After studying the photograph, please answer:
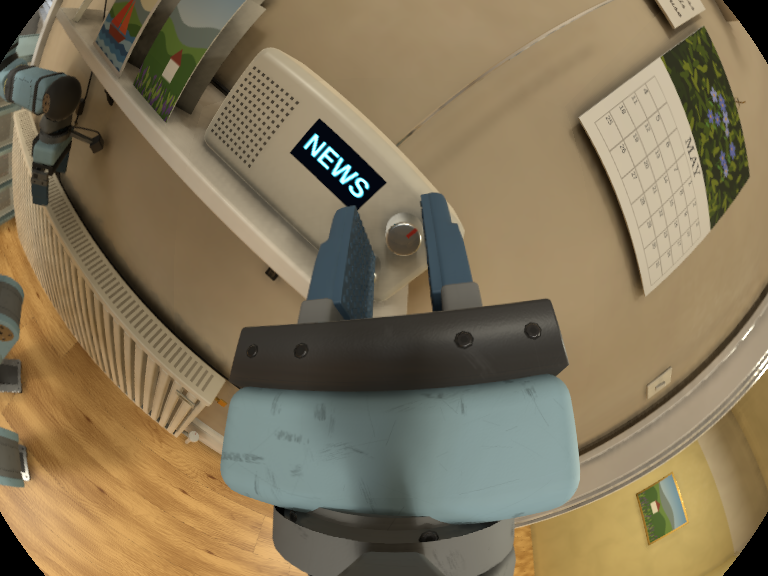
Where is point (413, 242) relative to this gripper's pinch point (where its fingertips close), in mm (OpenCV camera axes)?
(12, 2, 26)

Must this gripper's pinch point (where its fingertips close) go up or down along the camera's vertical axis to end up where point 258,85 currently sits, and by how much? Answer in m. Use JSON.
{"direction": "up", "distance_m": 0.104}

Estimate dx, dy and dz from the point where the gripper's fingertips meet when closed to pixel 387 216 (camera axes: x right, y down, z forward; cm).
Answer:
(-0.3, -1.8, 4.0)

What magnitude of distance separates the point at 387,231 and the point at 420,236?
1.9 cm

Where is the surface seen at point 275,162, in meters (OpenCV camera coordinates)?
(-0.072, -0.084, 0.155)

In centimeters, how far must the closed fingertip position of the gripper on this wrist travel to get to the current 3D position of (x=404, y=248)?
3.0

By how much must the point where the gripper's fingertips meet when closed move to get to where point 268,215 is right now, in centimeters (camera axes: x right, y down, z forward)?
(-8.6, -2.2, 4.3)

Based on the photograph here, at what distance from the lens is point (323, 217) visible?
173mm

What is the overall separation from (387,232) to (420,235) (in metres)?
0.02

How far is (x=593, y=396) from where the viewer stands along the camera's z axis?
42.1 cm

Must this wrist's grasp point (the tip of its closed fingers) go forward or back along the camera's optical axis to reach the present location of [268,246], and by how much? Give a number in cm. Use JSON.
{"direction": "forward", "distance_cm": 3.0}

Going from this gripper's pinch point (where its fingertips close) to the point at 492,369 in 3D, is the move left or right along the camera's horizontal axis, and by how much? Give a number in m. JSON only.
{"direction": "right", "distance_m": 0.019}

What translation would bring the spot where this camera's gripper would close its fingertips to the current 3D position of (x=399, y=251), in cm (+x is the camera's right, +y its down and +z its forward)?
(0.4, 0.7, 3.0)

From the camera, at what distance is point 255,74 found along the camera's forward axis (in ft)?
0.40

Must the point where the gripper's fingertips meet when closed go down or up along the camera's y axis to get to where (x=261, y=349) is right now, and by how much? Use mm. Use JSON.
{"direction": "down", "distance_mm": 47}

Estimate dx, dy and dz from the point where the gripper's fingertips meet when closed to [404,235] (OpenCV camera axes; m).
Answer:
(0.006, -0.002, 0.025)

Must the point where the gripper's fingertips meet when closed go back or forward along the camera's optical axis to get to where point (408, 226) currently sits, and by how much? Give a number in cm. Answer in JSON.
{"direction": "forward", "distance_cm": 2.1}

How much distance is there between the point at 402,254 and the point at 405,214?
1.00 inches

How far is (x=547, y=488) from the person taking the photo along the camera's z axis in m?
0.04

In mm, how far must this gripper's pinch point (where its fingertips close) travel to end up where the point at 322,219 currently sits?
68
